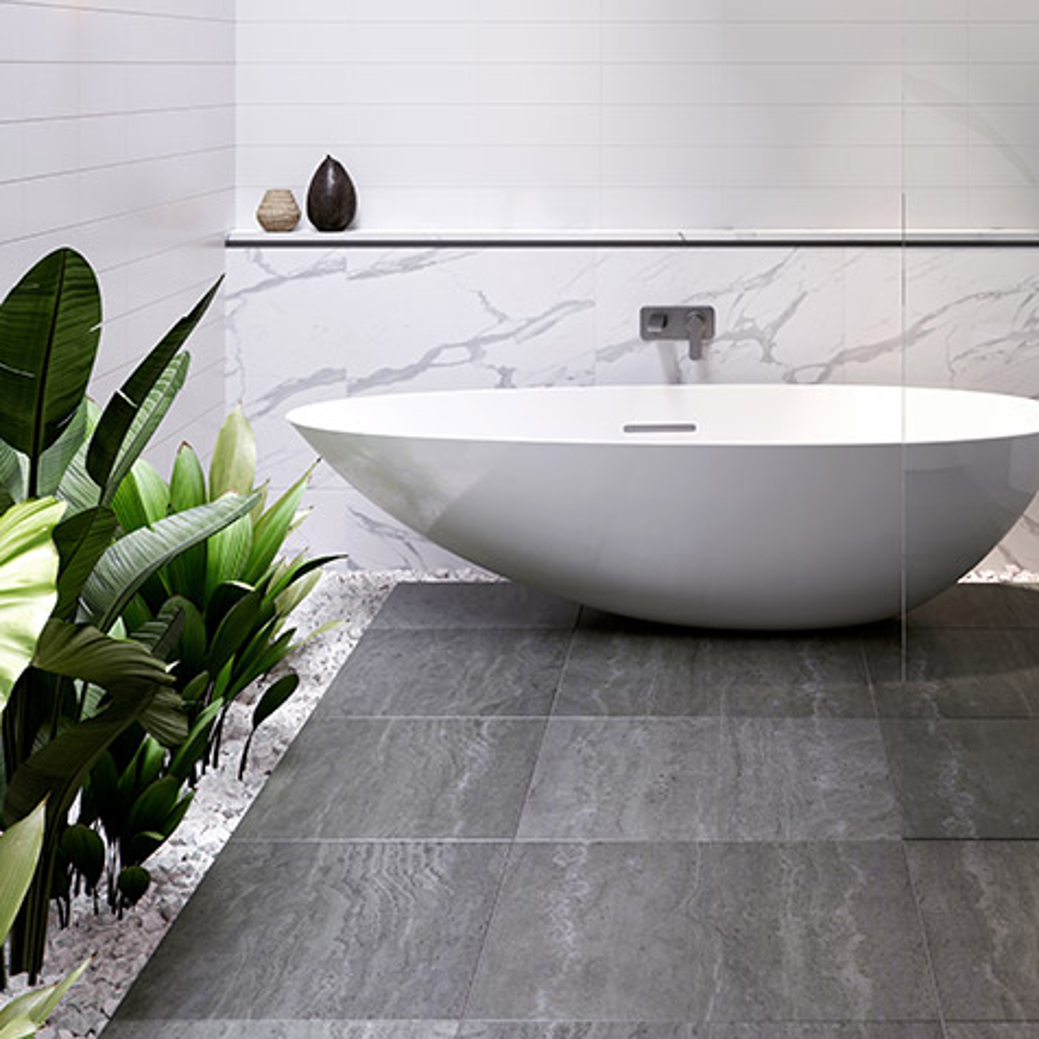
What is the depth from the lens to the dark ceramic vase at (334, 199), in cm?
582.0
